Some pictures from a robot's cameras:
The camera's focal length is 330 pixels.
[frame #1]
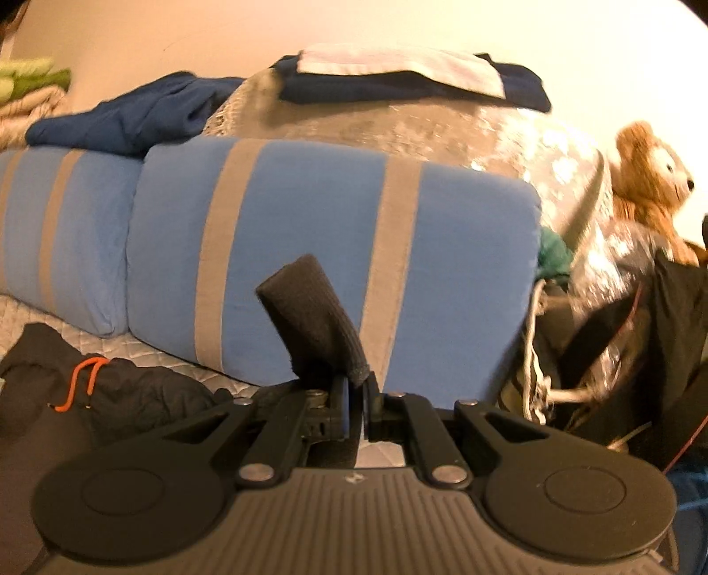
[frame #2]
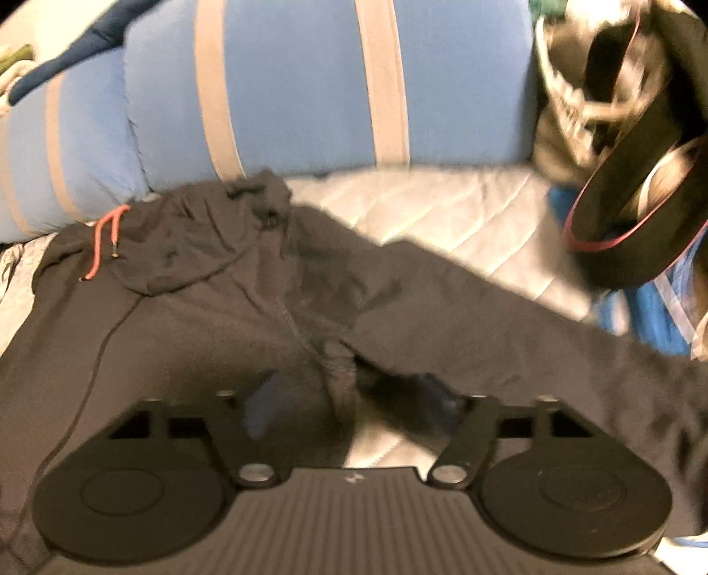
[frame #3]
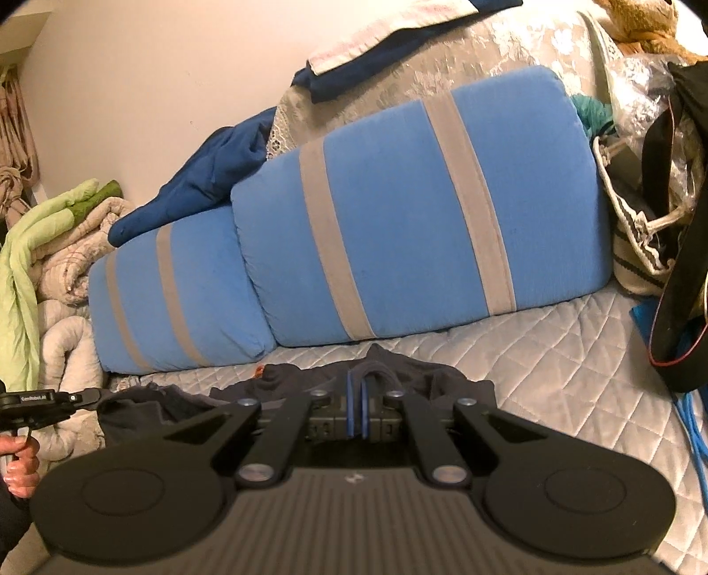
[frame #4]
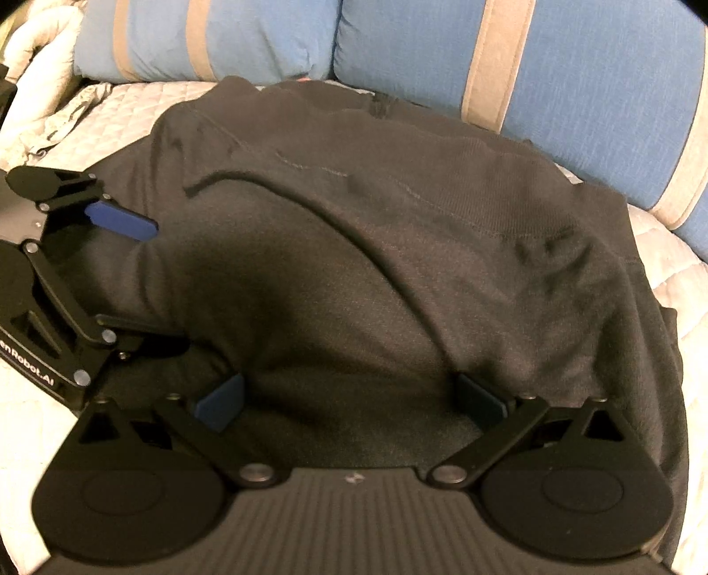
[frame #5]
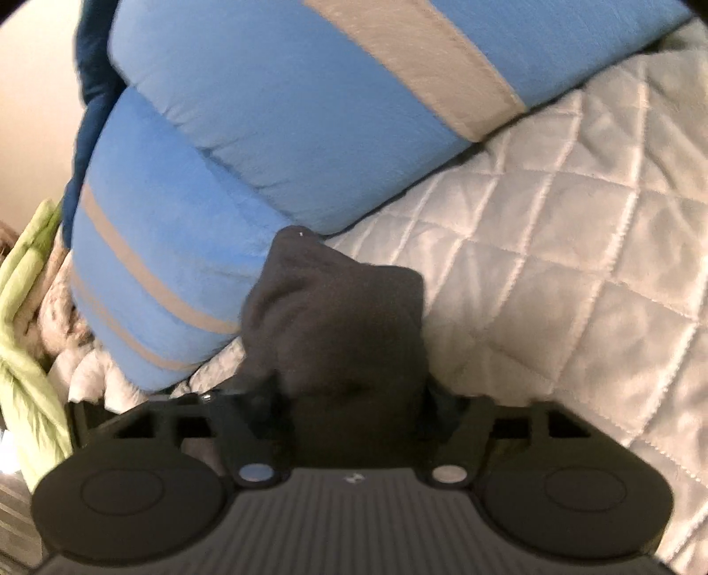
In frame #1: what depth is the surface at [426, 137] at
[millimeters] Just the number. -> 412
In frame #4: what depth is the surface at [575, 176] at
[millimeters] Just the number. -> 248
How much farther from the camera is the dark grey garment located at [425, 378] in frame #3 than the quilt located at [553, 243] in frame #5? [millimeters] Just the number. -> 251
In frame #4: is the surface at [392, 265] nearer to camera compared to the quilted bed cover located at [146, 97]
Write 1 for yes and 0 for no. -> 1
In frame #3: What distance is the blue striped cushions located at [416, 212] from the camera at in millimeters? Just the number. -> 428
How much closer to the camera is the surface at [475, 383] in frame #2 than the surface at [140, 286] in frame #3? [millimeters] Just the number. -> 439
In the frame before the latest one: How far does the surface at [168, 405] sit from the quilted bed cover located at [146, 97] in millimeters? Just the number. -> 525
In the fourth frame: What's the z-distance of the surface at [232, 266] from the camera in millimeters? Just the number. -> 145
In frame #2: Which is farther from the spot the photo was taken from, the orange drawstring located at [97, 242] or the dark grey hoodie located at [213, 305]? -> orange drawstring
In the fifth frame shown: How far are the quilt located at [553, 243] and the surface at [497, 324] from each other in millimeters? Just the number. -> 43
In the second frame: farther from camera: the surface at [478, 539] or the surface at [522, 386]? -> surface at [522, 386]
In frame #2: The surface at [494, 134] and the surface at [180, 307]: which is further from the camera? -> surface at [494, 134]
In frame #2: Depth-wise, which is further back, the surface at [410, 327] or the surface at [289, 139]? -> surface at [289, 139]
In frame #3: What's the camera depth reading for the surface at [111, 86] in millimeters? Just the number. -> 755
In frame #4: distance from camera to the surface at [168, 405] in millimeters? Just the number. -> 79
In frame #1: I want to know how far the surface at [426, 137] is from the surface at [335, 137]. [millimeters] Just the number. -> 130
